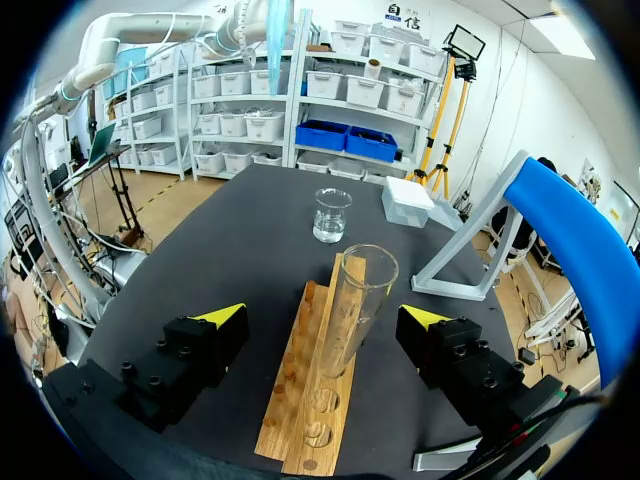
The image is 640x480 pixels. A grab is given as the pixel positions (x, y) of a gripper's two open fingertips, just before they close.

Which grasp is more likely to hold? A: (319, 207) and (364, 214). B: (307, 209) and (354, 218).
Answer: B

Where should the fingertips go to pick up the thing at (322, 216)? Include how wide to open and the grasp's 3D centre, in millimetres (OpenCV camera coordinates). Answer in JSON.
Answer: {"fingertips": [[308, 207], [353, 215]], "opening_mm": 84, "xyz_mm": [12, -40, 382]}

